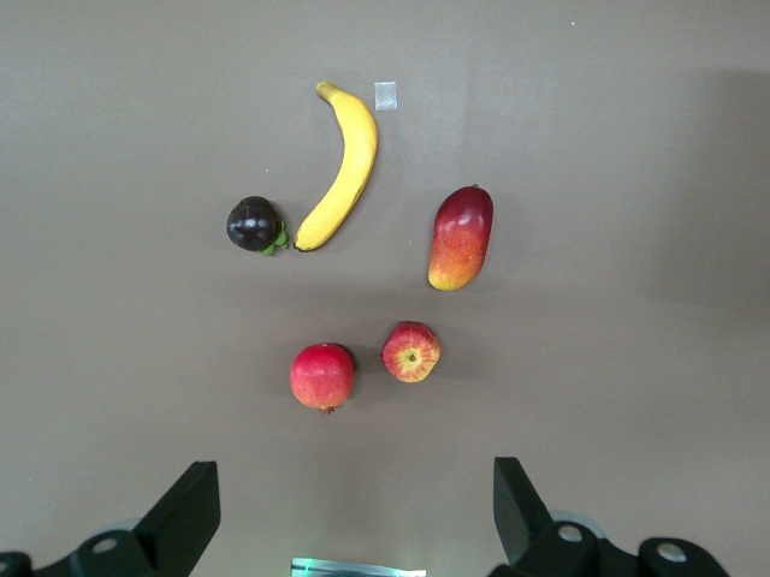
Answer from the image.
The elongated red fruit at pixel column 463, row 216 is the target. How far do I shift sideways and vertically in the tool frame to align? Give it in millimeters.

You'd move 91 mm right and 115 mm up.

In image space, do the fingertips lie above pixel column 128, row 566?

Yes.

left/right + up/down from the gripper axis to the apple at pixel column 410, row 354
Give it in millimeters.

It's 35 mm right and 40 mm down in the gripper's frame.

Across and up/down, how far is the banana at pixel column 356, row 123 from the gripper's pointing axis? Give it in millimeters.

It's 25 mm left and 218 mm up.

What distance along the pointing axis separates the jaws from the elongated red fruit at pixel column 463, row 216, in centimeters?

About 35.0 cm along the axis.

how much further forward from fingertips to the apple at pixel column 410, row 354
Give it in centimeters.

Around 37.2 cm forward.

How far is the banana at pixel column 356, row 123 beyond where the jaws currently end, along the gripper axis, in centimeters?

36.6 cm forward.

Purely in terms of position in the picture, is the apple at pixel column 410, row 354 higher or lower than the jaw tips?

The apple at pixel column 410, row 354 is higher in the picture.

